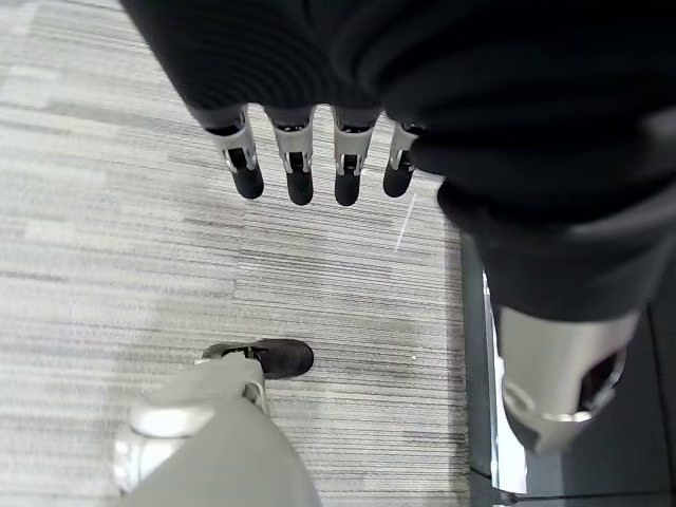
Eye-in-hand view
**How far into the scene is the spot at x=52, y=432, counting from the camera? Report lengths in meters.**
around 0.51 meters

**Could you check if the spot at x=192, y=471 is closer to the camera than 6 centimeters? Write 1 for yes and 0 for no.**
0

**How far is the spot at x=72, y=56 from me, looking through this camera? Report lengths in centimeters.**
around 65 centimeters

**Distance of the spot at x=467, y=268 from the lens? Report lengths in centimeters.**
around 69 centimeters

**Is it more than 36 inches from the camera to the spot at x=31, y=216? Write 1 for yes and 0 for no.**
0

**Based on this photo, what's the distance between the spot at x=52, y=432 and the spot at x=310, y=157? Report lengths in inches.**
around 25 inches

